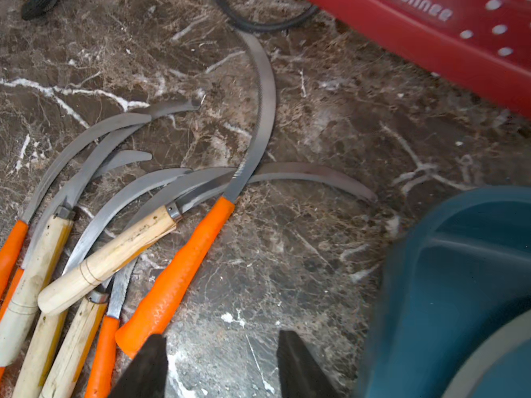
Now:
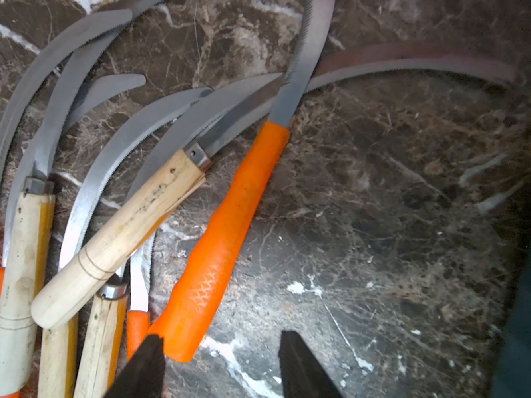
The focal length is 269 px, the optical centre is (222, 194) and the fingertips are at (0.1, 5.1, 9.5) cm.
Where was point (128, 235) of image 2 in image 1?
[117, 255]
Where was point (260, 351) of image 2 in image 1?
[195, 365]
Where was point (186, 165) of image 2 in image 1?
[164, 215]
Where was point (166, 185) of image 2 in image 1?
[148, 226]
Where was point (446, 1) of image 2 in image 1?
[336, 145]
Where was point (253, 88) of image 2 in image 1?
[217, 174]
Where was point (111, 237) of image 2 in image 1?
[105, 255]
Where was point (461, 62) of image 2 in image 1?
[342, 182]
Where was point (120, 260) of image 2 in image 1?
[108, 272]
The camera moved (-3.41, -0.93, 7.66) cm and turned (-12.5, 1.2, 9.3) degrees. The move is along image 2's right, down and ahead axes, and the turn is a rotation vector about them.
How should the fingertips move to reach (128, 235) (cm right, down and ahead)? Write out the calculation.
In image 1: (117, 255)
Lens distortion: small, but non-square pixels can throw off triangulation
Estimated depth ≈ 15.2 cm
Right of the camera = (x − centre x) × depth ÷ focal length = (128 − 222) × 15.2 ÷ 269 = -5.3 cm
Down from the camera = (y − centre y) × depth ÷ focal length = (235 − 194) × 15.2 ÷ 269 = 2.3 cm
From the fingertips = (right, down, depth) − fingertips = (-5.3, 2.3, 15.2) − (0.1, 5.1, 9.5) = (-5.4, -2.8, 5.7) cm
Between the fingers? no
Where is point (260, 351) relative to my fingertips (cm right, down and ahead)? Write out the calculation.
In image 1: (195, 365)
Lens distortion: small
With the camera's turn undone = (195, 365) rotated by (12.5, -1.2, -9.3) degrees = (213, 294)
Parallax in y = 294 − 351 = -57 px
Pixels from centre = 294 − 194 = 100 px
Depth = (focal length × move down − pixels from centre × move ahead) ÷ parallax = (269 × (-0.93) − 100 × 7.66) ÷ (-57) = (-250.17 − 766) ÷ (-57) = -1016.17 ÷ (-57) = 17.8 cm
Right of the camera ≈ 2.6 cm
Down from the camera ≈ 9.7 cm
From the fingertips = (right, down, depth) − fingertips = (2.6, 9.7, 17.8) − (0.1, 5.1, 9.5) = (2.5, 4.6, 8.3) cm
Between the fingers? no
